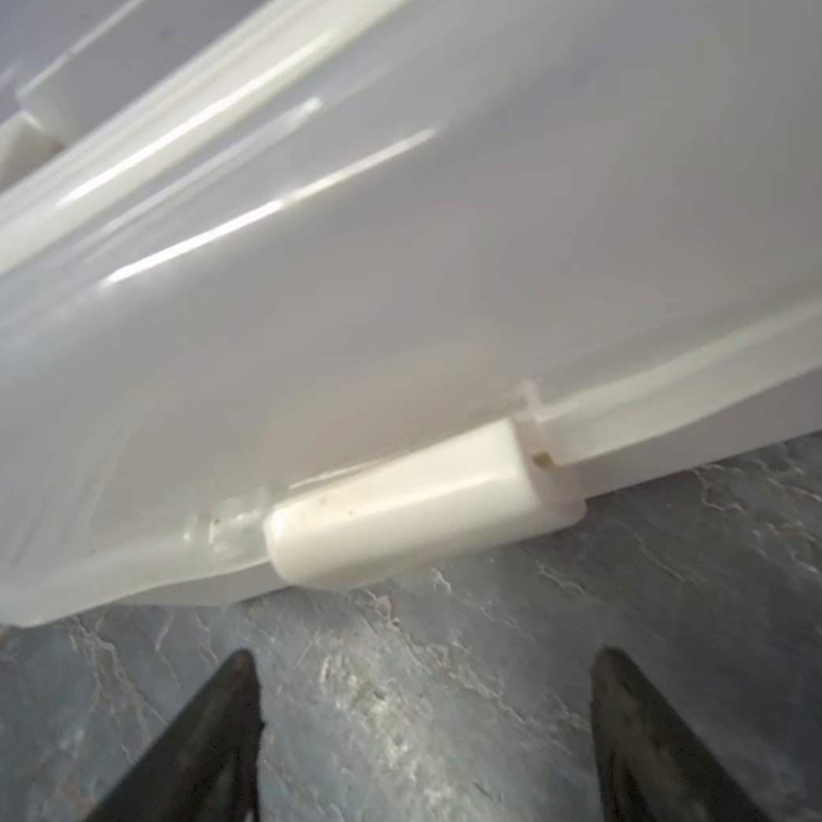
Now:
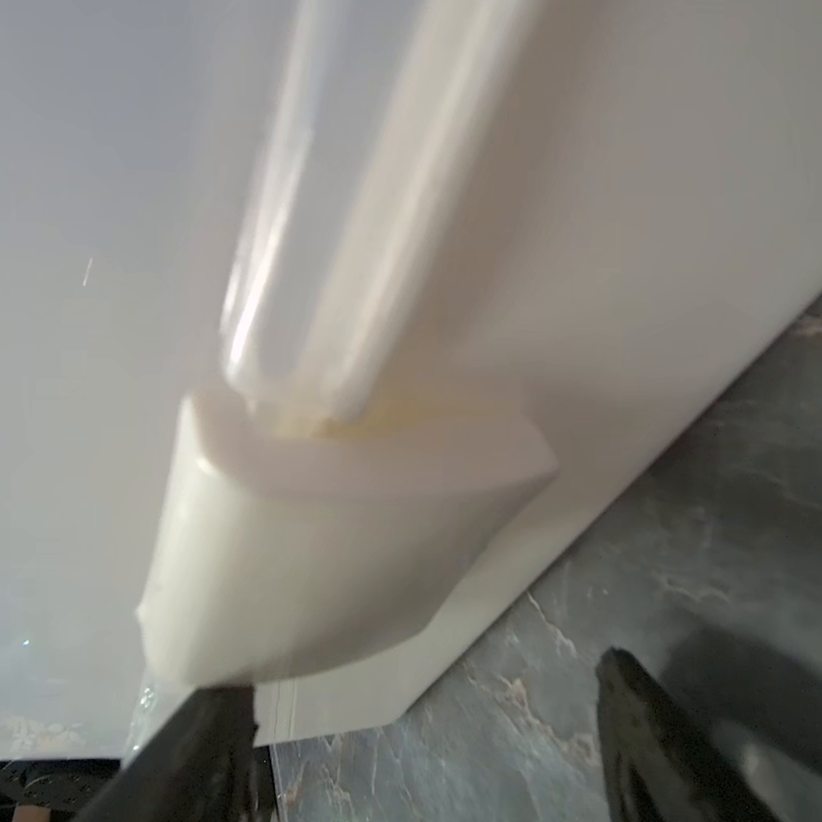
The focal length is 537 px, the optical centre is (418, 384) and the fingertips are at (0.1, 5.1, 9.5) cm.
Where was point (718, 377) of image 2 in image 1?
[648, 472]
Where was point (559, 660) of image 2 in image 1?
[433, 592]
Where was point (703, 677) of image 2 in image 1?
[549, 633]
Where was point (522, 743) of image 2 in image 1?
[375, 640]
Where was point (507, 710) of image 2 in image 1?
[366, 615]
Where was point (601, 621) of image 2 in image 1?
[482, 578]
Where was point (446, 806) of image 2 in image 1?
[265, 673]
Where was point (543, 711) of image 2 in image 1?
[405, 623]
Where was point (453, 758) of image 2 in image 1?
[287, 638]
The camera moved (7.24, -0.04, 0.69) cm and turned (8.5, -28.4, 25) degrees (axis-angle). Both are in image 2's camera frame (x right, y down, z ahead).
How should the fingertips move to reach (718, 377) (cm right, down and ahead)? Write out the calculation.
In image 1: (648, 472)
Lens distortion: small
With the camera's turn undone = (648, 472) rotated by (-8.5, 28.4, -25) degrees = (1154, 378)
Parallax in x = 1154 - 718 = 436 px
Pixels from centre = 1154 - 418 = 736 px
Depth = (focal length * move right - pixels from centre * move ahead) / parallax = (537 * 7.24 - 736 * 0.69) / 436 = (3887.88 - 507.84) / 436 = 3380.04 / 436 = 7.8 cm
Right of the camera = (x - centre x) * depth / focal length = (718 - 418) * 7.8 / 537 = 4.4 cm
Down from the camera = (y - centre y) * depth / focal length = (377 - 384) * 7.8 / 537 = -0.1 cm
From the fingertips = (right, down, depth) - fingertips = (4.4, -0.1, 7.8) - (0.1, 5.1, 9.5) = (4.3, -5.2, -1.7) cm
Between the fingers? no
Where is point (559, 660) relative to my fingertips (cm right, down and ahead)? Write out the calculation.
In image 1: (433, 592)
Lens distortion: small
With the camera's turn undone = (433, 592) rotated by (-8.5, 28.4, -25) degrees = (877, 643)
Parallax in x = 877 - 559 = 318 px
Pixels from centre = 877 - 418 = 459 px
Depth = (focal length * move right - pixels from centre * move ahead) / parallax = (537 * 7.24 - 459 * 0.69) / 318 = (3887.88 - 316.71) / 318 = 3571.17 / 318 = 11.2 cm
Right of the camera ≈ 2.9 cm
Down from the camera ≈ 5.4 cm
From the fingertips = (right, down, depth) - fingertips = (2.9, 5.4, 11.2) - (0.1, 5.1, 9.5) = (2.8, 0.3, 1.7) cm
Between the fingers? maybe
